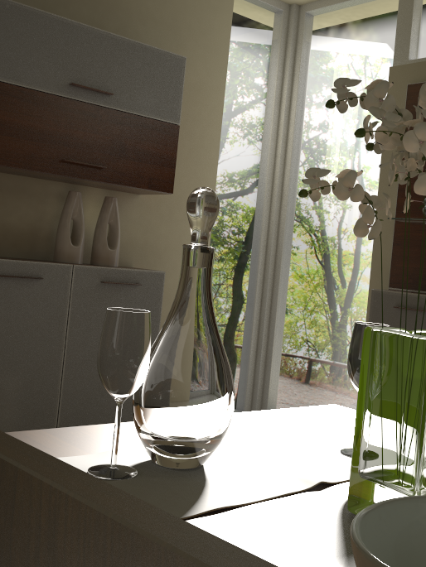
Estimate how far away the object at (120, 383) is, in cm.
104.5
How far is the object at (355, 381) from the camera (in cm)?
130.0
